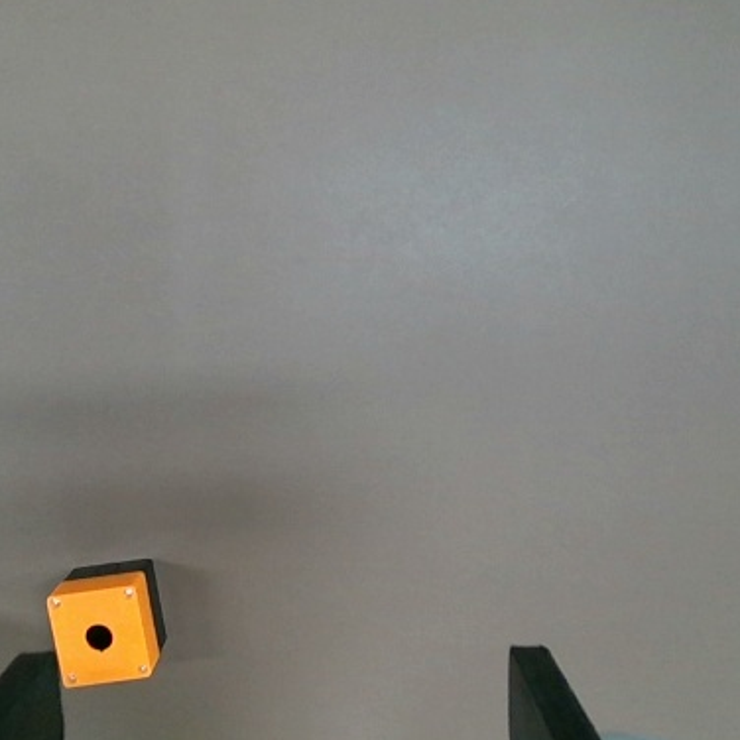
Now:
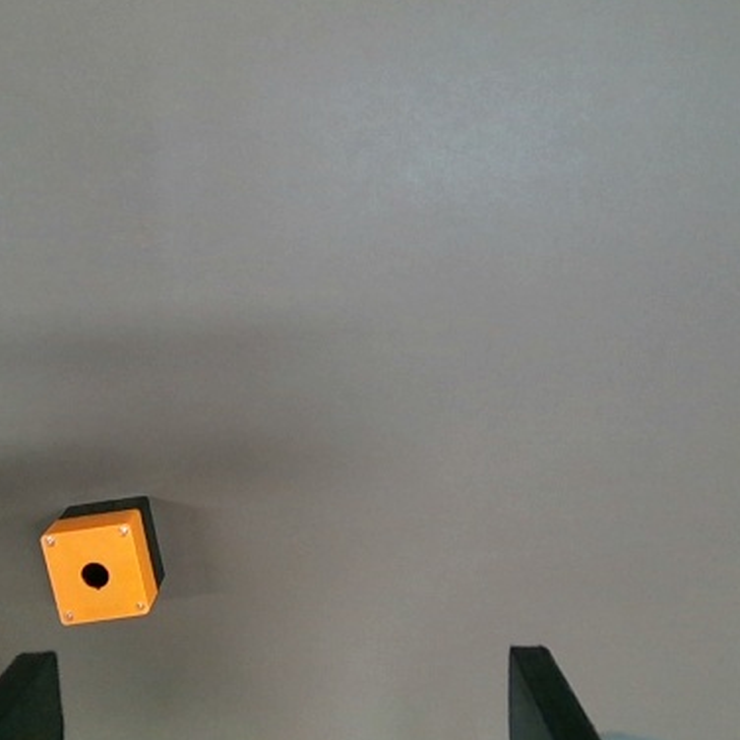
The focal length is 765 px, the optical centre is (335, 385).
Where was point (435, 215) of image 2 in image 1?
[434, 289]
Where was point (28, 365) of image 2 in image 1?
[40, 429]
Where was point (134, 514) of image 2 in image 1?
[139, 576]
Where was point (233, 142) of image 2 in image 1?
[242, 220]
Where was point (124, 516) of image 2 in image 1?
[129, 578]
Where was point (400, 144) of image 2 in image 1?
[401, 223]
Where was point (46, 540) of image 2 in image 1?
[51, 601]
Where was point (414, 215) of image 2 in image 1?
[414, 289]
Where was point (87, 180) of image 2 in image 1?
[103, 253]
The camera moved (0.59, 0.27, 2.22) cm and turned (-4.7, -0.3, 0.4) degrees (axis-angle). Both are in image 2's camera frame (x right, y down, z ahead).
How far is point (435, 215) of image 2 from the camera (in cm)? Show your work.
Match in image 1: (434, 289)
Lens distortion: small
Without the rotation = (434, 289) rotated by (4.7, 0.3, -0.4) degrees = (439, 224)
Disparity in y = 224 − 215 = 9 px, too small to triangulate
Estimated depth ≈ 60.0 cm
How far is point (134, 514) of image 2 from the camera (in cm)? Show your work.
Match in image 1: (139, 576)
Lens distortion: small
Without the rotation = (139, 576) rotated by (4.7, 0.3, -0.4) degrees = (148, 512)
Disparity in x = 148 − 134 = 14 px
Pixels from centre = 148 − 335 = -187 px
Depth = (focal length × move right − pixels from centre × move ahead) / disparity = (765 × 0.59 − (-187) × 2.22) / 14 = (451.35 − (-415.14)) / 14 = 866.49 / 14 = 61.9 cm
